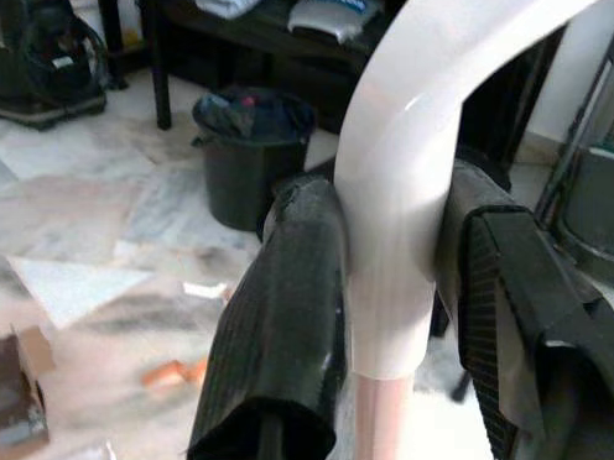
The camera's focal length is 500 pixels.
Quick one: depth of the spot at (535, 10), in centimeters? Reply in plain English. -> From the viewpoint of this photo, the spot at (535, 10) is 6.1 cm away.
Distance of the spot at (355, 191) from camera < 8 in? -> Yes
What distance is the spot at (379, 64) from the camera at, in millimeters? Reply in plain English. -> Measured from the camera, the spot at (379, 64) is 73 mm away.
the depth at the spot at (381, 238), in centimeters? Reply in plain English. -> The z-distance from the camera to the spot at (381, 238) is 8.6 cm.
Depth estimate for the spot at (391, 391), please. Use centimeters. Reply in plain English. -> The camera sees the spot at (391, 391) at a depth of 12.0 cm.
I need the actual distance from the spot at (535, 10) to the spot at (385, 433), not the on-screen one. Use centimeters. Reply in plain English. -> As the crow flies, the spot at (535, 10) to the spot at (385, 433) is 10.5 cm.
